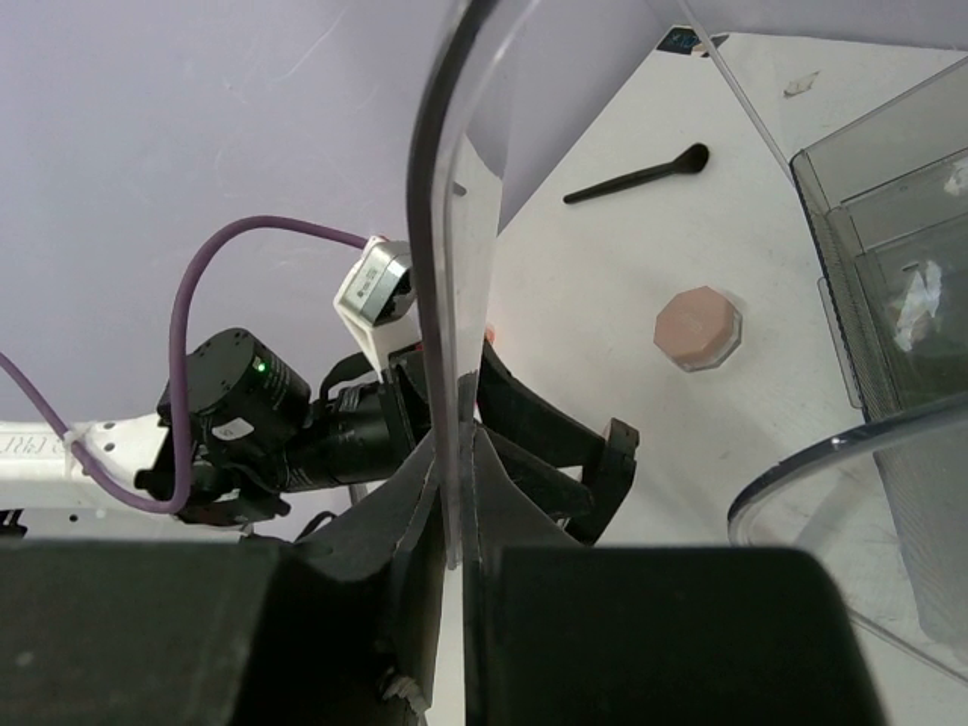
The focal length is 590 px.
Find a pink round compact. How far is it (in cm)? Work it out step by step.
Position in the image: (698, 325)
Edges: (668, 358), (728, 298)
Span in pixels = sqrt((728 - 668)**2 + (358 - 298)**2) = 85 px
Real span ~ 6.6 cm
Depth = focal length * real span / span in pixels = 590 * 6.6 / 85 = 45.8 cm
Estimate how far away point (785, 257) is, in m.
0.48
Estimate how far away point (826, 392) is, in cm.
40.7
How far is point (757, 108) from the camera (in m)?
0.58
